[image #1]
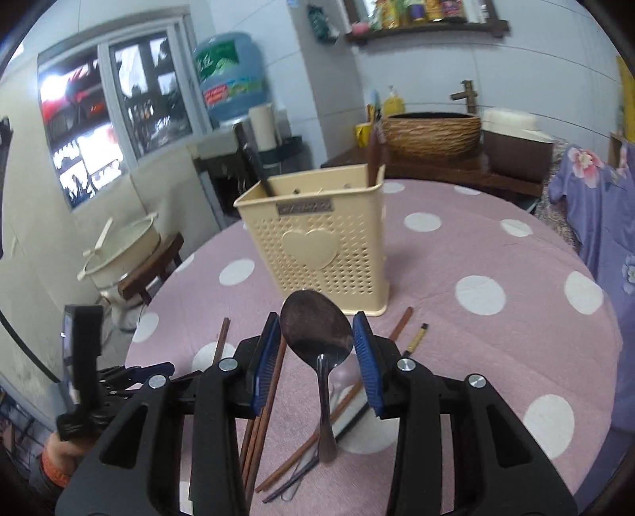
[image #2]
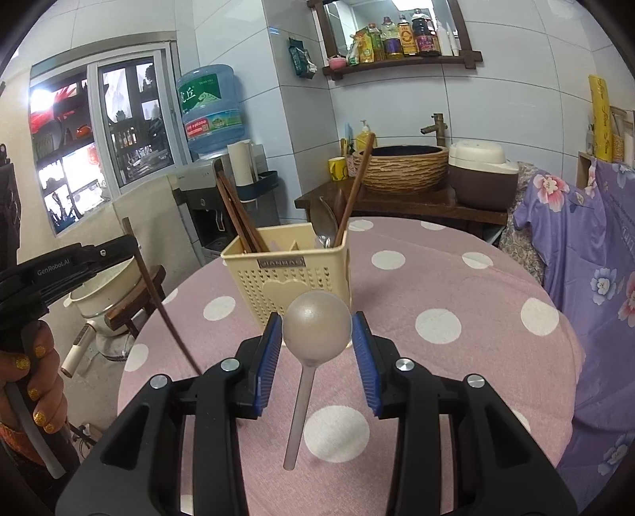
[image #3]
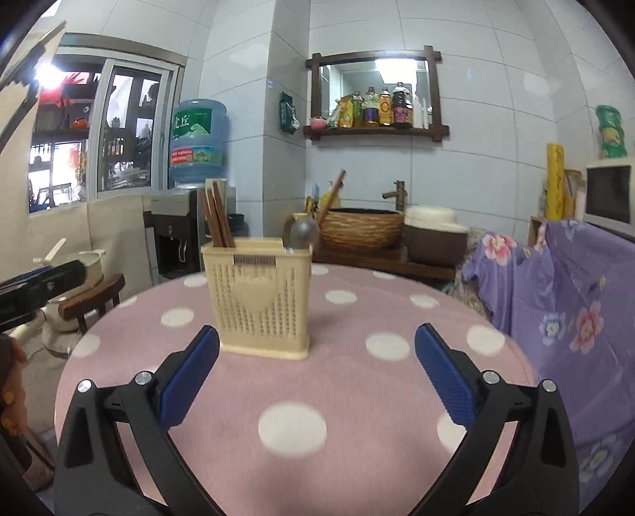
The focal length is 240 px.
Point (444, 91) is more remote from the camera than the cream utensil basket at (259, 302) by 24.7 inches.
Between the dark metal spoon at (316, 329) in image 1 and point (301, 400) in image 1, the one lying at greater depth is point (301, 400) in image 1.
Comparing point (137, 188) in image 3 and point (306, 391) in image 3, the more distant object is point (137, 188) in image 3.
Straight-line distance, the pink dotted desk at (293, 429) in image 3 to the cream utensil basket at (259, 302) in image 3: 6.4 inches.
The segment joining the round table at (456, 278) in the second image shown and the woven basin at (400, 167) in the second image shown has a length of 18.6 inches.
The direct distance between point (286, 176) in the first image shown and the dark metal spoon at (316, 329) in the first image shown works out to 7.9 inches.
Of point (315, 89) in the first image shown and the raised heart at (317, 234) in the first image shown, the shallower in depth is the raised heart at (317, 234) in the first image shown.
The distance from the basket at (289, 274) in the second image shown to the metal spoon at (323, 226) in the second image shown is 2.7 inches.
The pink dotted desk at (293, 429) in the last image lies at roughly 8.1 inches from the camera.
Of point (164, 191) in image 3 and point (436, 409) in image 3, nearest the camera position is point (436, 409) in image 3.
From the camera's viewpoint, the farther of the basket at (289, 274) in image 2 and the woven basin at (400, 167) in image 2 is the woven basin.
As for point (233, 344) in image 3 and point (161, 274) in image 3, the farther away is point (161, 274) in image 3.
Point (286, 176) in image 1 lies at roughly 10.8 inches from the camera.
